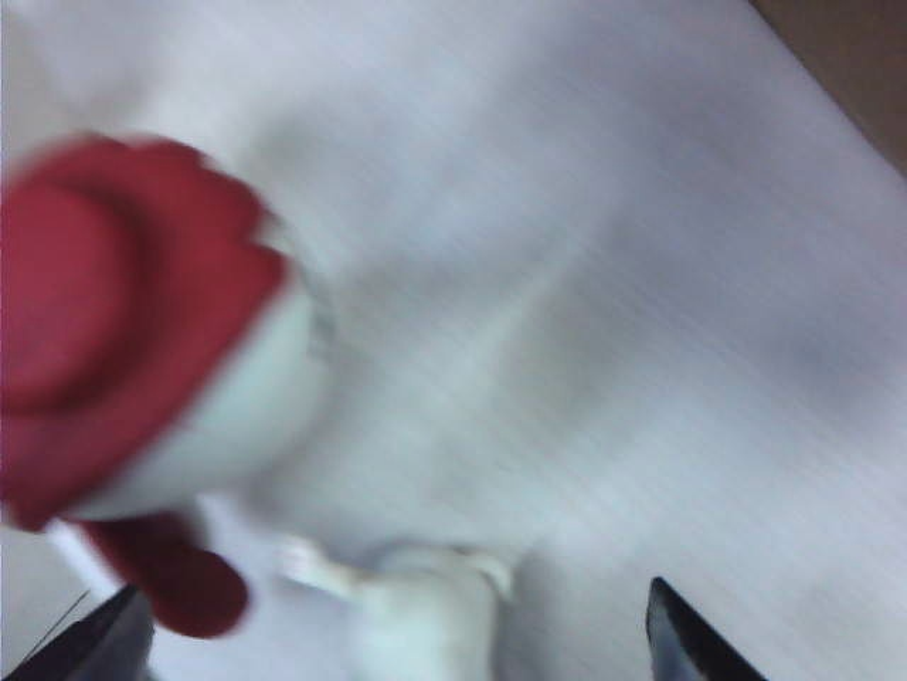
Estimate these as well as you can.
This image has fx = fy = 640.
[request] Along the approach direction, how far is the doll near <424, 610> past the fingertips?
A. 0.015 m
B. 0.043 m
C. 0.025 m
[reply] C
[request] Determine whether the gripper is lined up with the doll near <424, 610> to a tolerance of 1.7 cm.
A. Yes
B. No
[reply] B
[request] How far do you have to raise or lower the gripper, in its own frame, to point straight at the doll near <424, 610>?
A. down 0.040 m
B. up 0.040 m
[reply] A
